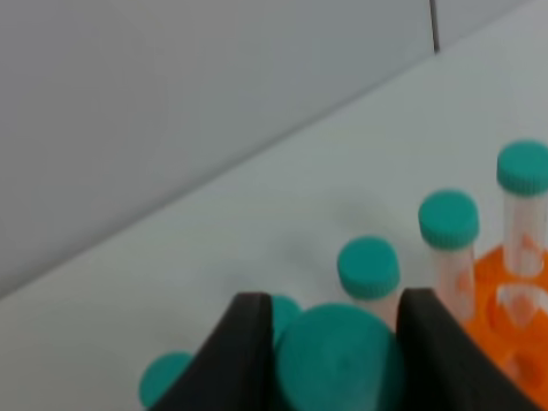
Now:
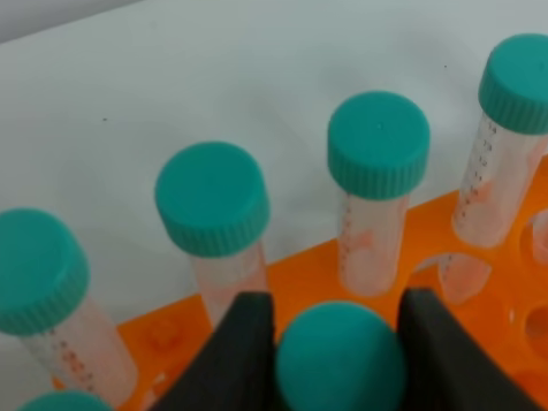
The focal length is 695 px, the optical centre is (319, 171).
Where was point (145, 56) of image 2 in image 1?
[143, 268]
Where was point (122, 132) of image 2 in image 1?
[133, 333]
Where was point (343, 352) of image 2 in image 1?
moved
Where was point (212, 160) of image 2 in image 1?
[170, 368]
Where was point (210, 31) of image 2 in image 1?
[189, 236]
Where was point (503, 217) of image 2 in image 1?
hidden
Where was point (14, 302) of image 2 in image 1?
out of view
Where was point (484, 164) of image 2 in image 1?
hidden
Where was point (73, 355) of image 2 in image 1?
out of view
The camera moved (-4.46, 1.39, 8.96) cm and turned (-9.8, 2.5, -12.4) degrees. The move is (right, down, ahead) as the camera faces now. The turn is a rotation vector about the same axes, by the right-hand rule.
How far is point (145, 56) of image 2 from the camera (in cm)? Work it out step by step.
Same point in image 1: (143, 268)
Lens distortion: small
With the camera's turn undone = (143, 268) rotated by (9.8, -2.5, 12.4) degrees = (107, 106)
Disparity in y = 106 - 56 = 50 px
Pixels from centre = 106 - 171 = -65 px
Depth = (focal length × move down - pixels from centre × move ahead) / disparity = (695 × 1.39 - (-65) × 8.96) / 50 = (966.05 - (-582.4)) / 50 = 1548.45 / 50 = 31.0 cm
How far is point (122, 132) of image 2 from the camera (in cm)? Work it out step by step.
Same point in image 1: (133, 333)
Lens distortion: small
With the camera's turn undone = (133, 333) rotated by (9.8, -2.5, 12.4) degrees = (87, 167)
Disparity in x = 87 - 122 = -35 px
Pixels from centre = 87 - 319 = -232 px
Depth = (focal length × move right - pixels from centre × move ahead) / disparity = (695 × (-4.46) - (-232) × 8.96) / (-35) = (-3099.7 - (-2078.72)) / (-35) = -1020.98 / (-35) = 29.2 cm
